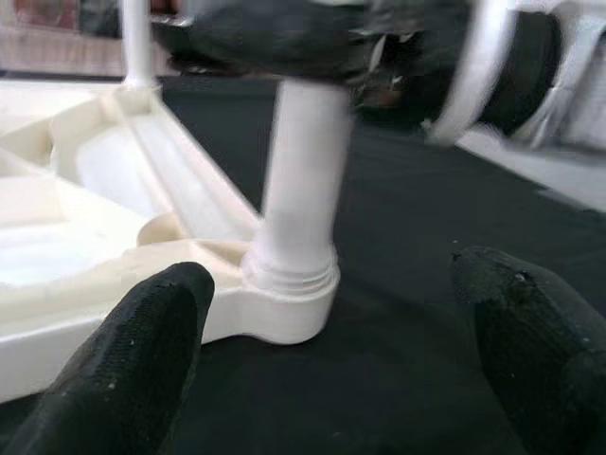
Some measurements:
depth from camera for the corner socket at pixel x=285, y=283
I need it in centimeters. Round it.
approximately 21 centimeters
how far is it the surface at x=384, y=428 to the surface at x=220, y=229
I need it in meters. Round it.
approximately 0.19 meters
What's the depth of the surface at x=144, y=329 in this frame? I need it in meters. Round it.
approximately 0.07 meters
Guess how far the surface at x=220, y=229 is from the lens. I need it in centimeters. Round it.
approximately 30 centimeters
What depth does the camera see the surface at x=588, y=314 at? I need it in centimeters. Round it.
approximately 6 centimeters
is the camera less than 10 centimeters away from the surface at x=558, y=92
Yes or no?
no
